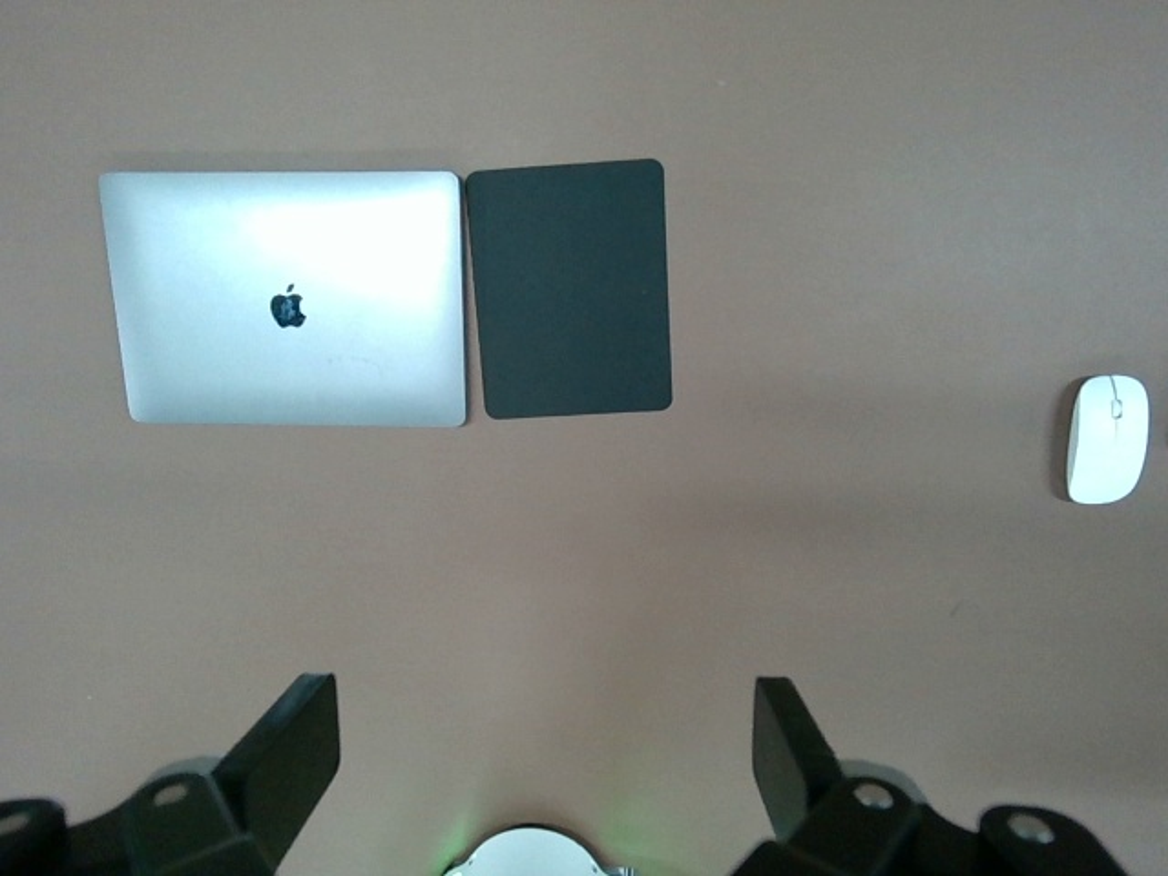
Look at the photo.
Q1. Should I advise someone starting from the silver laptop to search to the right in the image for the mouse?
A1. yes

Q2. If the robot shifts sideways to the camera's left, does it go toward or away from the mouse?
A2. away from

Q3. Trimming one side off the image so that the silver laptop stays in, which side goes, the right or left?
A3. right

